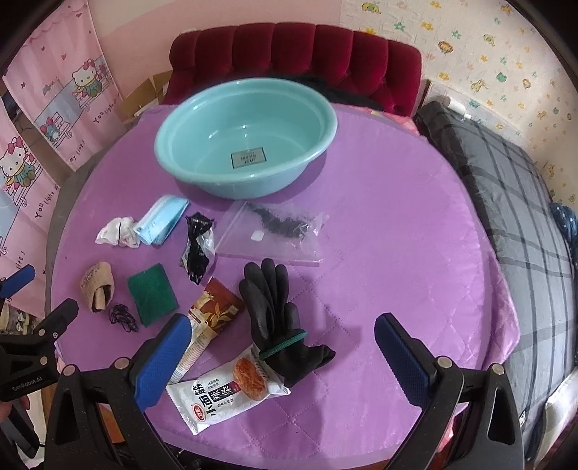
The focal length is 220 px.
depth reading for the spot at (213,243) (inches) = 11
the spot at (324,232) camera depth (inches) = 12
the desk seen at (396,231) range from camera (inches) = 12
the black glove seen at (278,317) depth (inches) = 9
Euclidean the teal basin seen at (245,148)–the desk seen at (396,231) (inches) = 11
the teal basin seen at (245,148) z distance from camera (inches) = 14
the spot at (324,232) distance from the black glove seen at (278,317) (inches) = 5
